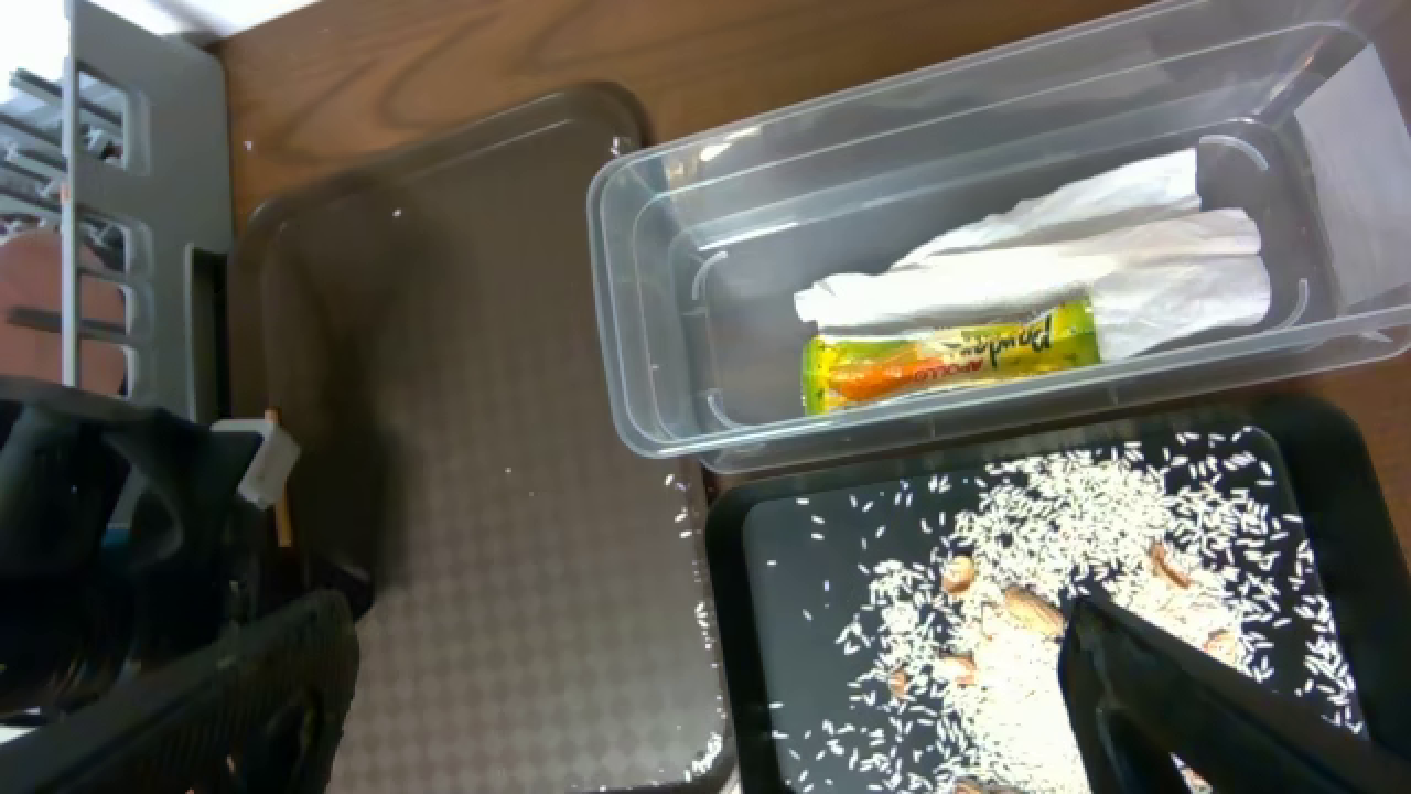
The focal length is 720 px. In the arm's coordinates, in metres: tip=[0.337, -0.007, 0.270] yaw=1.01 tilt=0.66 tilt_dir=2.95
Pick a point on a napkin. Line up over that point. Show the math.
Napkin: pixel (1105, 232)
Where the gripper would land: (852, 559)
Offset right in the picture ~ 0.124 m
Offset up in the picture ~ 0.152 m
Picture right, in the arm's axes = (cos(yaw), sin(yaw)) = (cos(1.01), sin(1.01)) = (0.532, 0.847)
Picture up, in the arm's axes = (-sin(yaw), cos(yaw)) = (-0.847, 0.532)
Move = offset right * picture right + offset up * picture up = 0.124 * (0.532, 0.847) + 0.152 * (-0.847, 0.532) = (-0.063, 0.186) m
Goal = tip + move = (0.337, -0.007) + (-0.063, 0.186) = (0.274, 0.179) m
Length of the move = sqrt((-0.063)**2 + 0.186**2) = 0.196 m
Lined up to begin with (within 0.02 m)? 0.196 >= 0.02, so no
